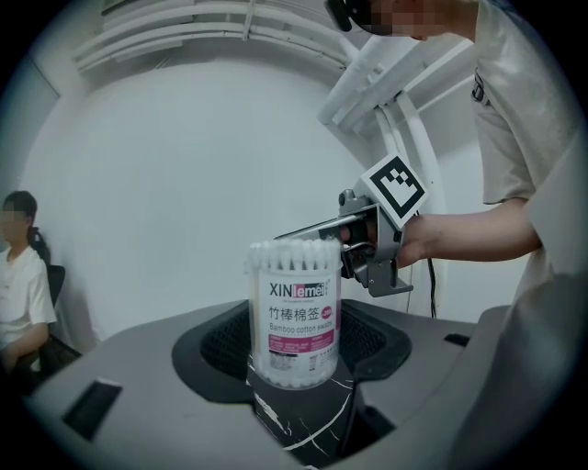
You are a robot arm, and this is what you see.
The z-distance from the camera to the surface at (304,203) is 844 millimeters.
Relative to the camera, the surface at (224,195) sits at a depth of 687 millimeters.
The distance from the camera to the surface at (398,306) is 688 millimeters.
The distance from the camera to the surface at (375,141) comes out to 1122 millimeters.
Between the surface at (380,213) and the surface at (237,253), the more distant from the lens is the surface at (237,253).
